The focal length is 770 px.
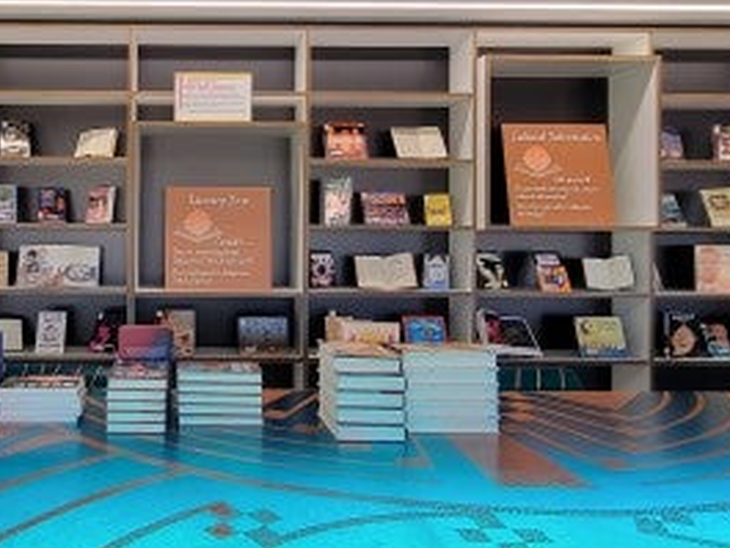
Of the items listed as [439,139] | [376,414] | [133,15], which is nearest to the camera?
[376,414]

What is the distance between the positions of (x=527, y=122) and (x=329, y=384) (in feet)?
10.6

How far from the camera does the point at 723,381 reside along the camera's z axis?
5413 mm

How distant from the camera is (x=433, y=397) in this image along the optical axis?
244cm

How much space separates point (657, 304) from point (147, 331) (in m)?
3.70

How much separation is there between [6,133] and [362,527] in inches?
141

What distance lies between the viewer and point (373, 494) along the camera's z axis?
6.11 ft

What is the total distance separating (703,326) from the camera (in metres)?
5.23

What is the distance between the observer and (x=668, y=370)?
5.35 m

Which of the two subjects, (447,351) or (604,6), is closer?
(447,351)

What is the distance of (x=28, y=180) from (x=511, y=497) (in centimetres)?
371

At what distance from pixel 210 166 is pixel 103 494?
323 cm

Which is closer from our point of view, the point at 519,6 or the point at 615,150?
the point at 519,6

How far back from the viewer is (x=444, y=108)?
197 inches

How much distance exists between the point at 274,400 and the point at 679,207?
3585mm

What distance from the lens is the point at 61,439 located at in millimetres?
2064

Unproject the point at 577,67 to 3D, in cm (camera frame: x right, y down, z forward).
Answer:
(119, -123, 491)

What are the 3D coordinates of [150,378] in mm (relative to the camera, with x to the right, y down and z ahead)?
(-635, 308, 2223)

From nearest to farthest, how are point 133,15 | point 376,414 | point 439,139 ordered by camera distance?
point 376,414 → point 133,15 → point 439,139

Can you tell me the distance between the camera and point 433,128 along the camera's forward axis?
496 cm

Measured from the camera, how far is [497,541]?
166cm

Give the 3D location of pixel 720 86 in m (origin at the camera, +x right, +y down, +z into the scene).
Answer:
(2.13, -1.19, 5.41)

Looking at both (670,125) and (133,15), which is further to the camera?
(670,125)
